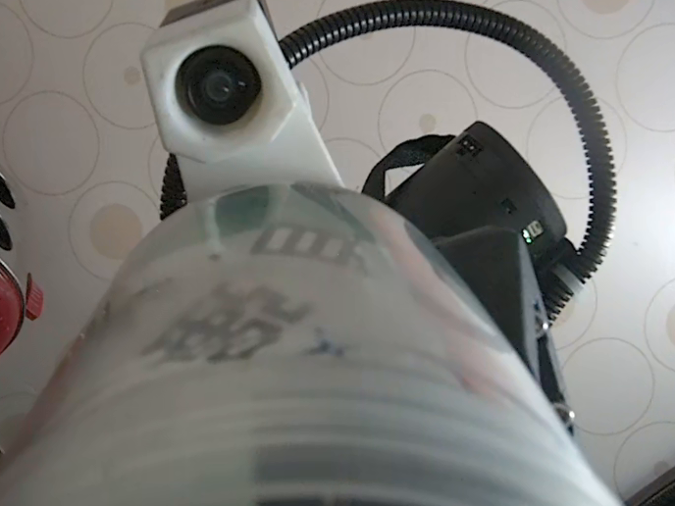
pixel (112, 241) to pixel (174, 142) dist (cm) = 57.5
lens-to-pixel (215, 132) distance (cm) = 16.8
spatial distance pixel (144, 213) to pixel (277, 139) (cm) = 56.8
distance camera to pixel (112, 241) (cm) = 70.6
which farther pixel (660, 211) vs pixel (174, 142) = pixel (660, 211)
pixel (277, 139) distance from viewpoint (cm) = 16.9
pixel (144, 213) depth from viewpoint (cm) = 70.2
sensor-to-pixel (535, 191) distance (cm) = 25.2
